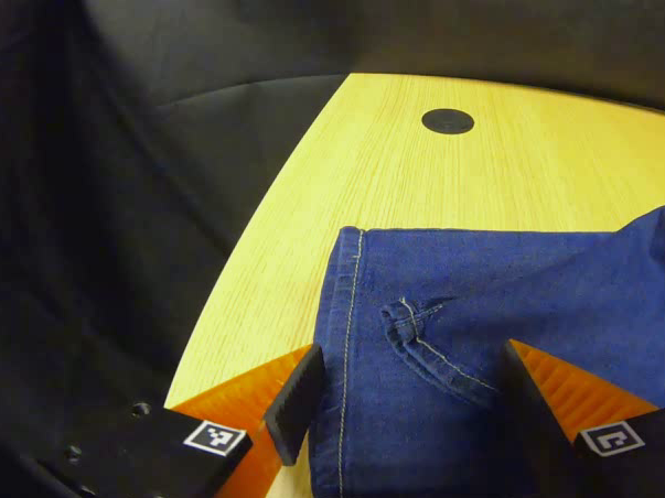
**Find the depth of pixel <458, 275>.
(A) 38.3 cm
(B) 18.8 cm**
(B) 18.8 cm

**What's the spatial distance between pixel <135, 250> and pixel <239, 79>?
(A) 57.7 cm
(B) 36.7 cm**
(B) 36.7 cm

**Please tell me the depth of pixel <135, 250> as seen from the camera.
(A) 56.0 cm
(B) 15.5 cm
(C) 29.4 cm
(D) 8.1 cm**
(A) 56.0 cm

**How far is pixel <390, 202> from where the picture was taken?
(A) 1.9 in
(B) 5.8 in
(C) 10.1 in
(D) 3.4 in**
(C) 10.1 in

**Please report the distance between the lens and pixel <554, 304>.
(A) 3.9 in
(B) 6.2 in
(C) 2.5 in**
(B) 6.2 in

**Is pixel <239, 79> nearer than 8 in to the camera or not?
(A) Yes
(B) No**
(B) No

